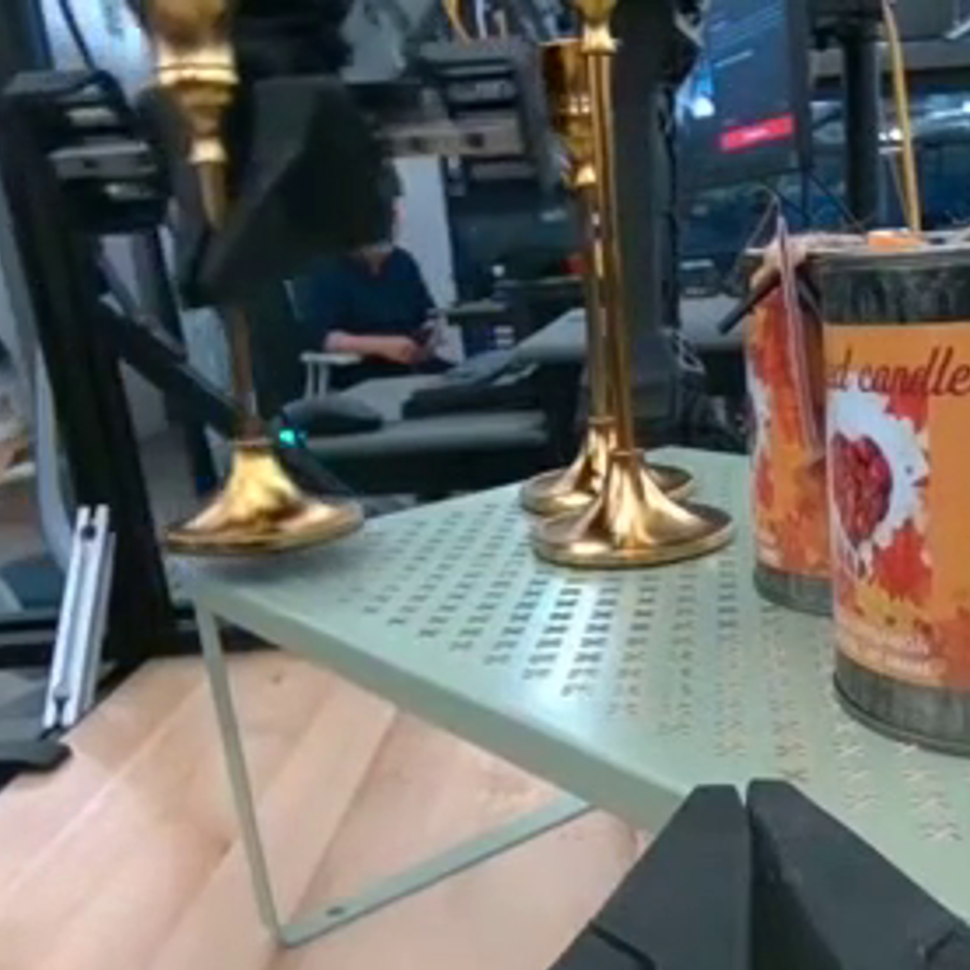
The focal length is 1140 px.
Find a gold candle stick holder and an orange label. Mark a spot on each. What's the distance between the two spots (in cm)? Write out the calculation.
Gold candle stick holder: pixel (267, 520), depth ≈ 37.1 cm
Orange label: pixel (943, 400), depth ≈ 17.1 cm
Difference across the image ≈ 16.8 cm
Depth difference = 37.1 - 17.1 = 20.0 cm
Distance = √(difference across the image² + depth difference²) = √(16.8² + 20.0²) = 26.1 cm
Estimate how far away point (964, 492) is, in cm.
17.4
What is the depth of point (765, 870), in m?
0.09
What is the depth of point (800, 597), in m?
0.29
